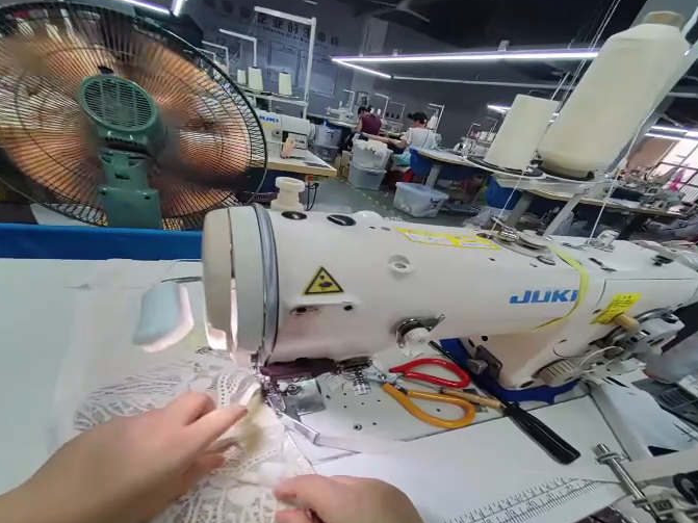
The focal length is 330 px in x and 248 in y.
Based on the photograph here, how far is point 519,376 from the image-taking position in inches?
12.85

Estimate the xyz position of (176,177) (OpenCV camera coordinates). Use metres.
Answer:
(-0.418, -0.265, 0.909)

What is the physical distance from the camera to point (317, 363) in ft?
0.715

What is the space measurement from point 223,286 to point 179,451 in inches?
5.80

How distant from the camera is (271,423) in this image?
279 mm

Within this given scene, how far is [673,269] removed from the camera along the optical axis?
0.300 m

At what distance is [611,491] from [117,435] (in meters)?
0.426

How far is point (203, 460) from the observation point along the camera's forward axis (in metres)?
0.222

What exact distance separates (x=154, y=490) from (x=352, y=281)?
19.7 centimetres

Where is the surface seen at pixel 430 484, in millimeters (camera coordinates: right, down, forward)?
(69, 252, 242)

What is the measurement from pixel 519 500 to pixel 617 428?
0.618ft

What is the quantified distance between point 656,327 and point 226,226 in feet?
1.312

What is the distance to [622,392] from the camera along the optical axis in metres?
0.361

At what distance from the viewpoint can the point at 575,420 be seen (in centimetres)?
33.4

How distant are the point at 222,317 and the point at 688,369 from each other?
0.657 meters

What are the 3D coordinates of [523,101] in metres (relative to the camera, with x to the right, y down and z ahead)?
(0.220, -0.261, 0.438)

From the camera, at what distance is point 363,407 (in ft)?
1.047

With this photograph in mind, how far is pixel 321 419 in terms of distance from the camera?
297 millimetres
